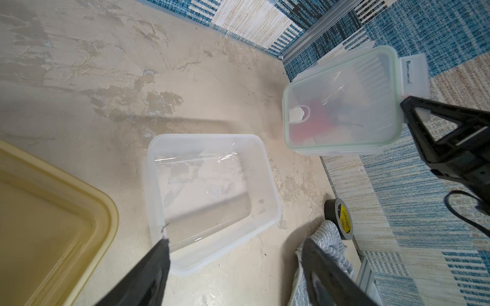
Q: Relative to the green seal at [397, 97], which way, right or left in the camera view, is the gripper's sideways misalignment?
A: Left
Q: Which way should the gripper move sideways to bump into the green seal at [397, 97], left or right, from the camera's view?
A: Right
